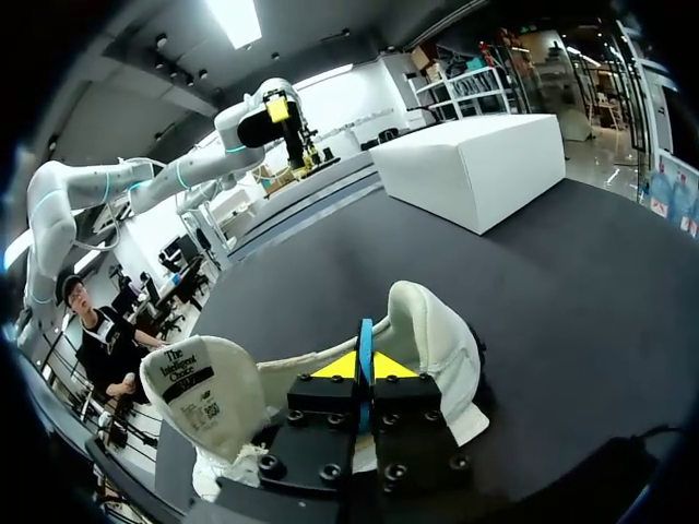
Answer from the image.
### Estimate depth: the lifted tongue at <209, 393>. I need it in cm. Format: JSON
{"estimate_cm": 9.4}

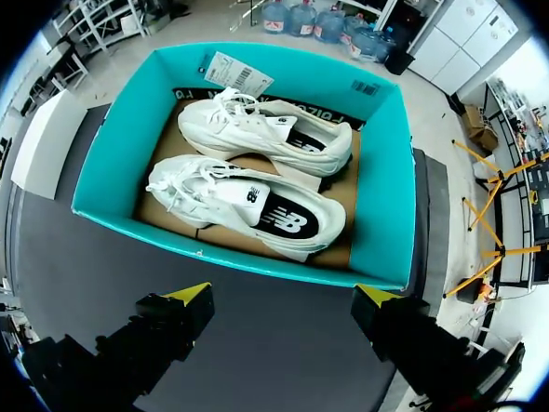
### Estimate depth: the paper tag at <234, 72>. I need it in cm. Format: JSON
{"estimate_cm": 26.5}

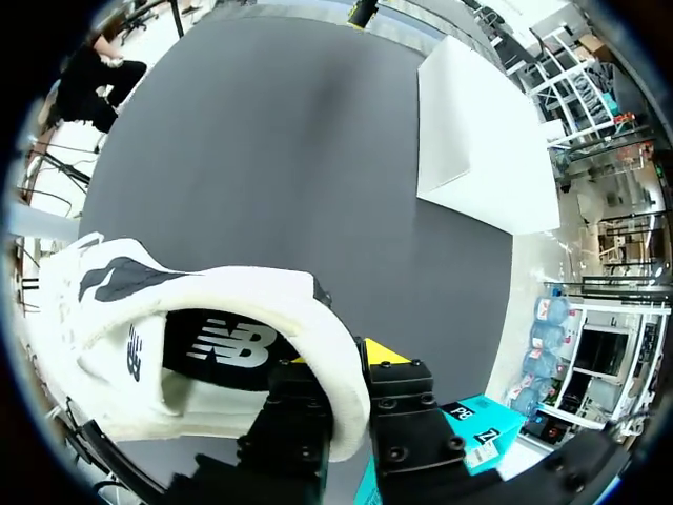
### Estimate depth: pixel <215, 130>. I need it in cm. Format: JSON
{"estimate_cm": 26.5}

